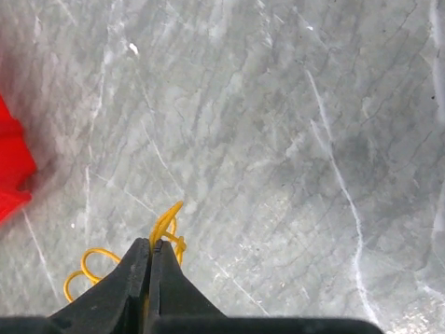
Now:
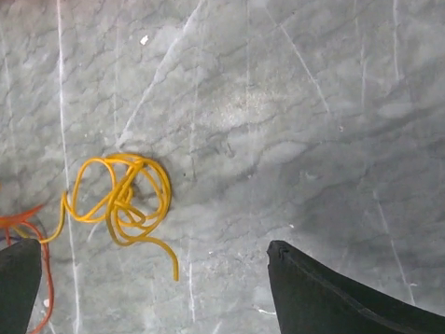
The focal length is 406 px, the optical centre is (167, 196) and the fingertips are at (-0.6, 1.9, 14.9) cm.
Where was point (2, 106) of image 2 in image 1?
[23, 296]
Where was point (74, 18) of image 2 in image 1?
[38, 228]
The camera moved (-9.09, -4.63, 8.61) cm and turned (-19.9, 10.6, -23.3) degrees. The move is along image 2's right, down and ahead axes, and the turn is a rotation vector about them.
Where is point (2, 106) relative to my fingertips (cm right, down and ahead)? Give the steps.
Same point in image 1: (23, 296)
Lens distortion: small
Without the rotation = (23, 296) rotated by (19.9, -10.6, 23.3) degrees = (-69, 71)
Shift in x = -69 - 2 = -71 px
Pixels from centre = -69 - 167 = -236 px
Depth = (focal length × move right - pixels from centre × move ahead) / shift = (406 × (-9.09) - (-236) × 8.61) / (-71) = (-3690.54 - (-2031.96)) / (-71) = -1658.58 / (-71) = 23.4 cm
Right of the camera = (x - centre x) × depth / focal length = (2 - 167) × 23.4 / 406 = -9.5 cm
Down from the camera = (y - centre y) × depth / focal length = (106 - 196) × 23.4 / 406 = -5.2 cm
Offset = (right, down, depth) - fingertips = (-9.5, -5.2, 23.4) - (-0.6, 1.9, 14.9) = (-8.9, -7.1, 8.5) cm
Would closing now pinch that exact spot? no
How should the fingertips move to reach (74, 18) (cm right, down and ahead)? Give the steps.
Same point in image 1: (38, 228)
Lens distortion: small
Without the rotation = (38, 228) rotated by (19.9, -10.6, 23.3) degrees = (-32, 5)
Shift in x = -32 - 74 = -106 px
Pixels from centre = -32 - 167 = -199 px
Depth = (focal length × move right - pixels from centre × move ahead) / shift = (406 × (-9.09) - (-199) × 8.61) / (-106) = (-3690.54 - (-1713.39)) / (-106) = -1977.15 / (-106) = 18.7 cm
Right of the camera = (x - centre x) × depth / focal length = (74 - 167) × 18.7 / 406 = -4.3 cm
Down from the camera = (y - centre y) × depth / focal length = (18 - 196) × 18.7 / 406 = -8.2 cm
Offset = (right, down, depth) - fingertips = (-4.3, -8.2, 18.7) - (-0.6, 1.9, 14.9) = (-3.7, -10.1, 3.8) cm
Would closing now pinch that exact spot? no
